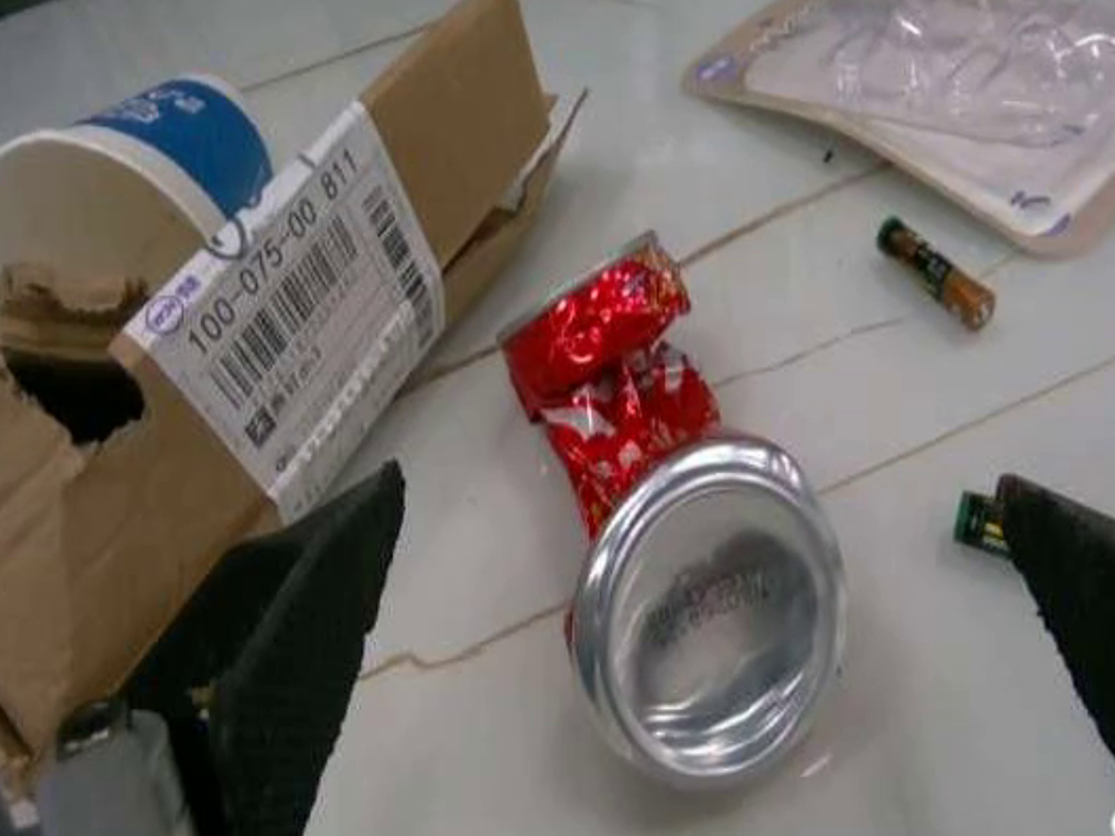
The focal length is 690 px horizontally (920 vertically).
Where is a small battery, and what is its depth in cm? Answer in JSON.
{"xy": [932, 273], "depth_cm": 20.8}
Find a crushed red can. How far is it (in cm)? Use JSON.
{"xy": [674, 526], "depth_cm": 13.1}
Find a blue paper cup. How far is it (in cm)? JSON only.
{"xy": [136, 165], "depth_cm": 22.1}
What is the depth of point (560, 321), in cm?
18.2
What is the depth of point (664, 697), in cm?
13.9
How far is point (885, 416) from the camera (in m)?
0.194
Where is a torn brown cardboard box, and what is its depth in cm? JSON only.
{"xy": [233, 368], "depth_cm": 17.3}
